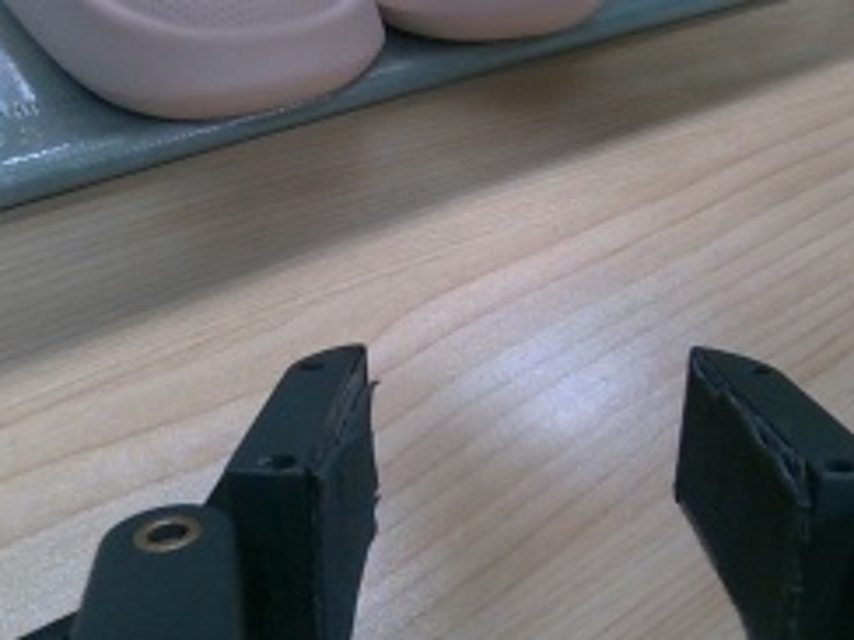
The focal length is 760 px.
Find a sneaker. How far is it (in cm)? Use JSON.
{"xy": [183, 61], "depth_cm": 17.6}
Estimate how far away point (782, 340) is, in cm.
22.0
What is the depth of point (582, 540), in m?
0.172
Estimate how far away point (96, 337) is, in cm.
17.0
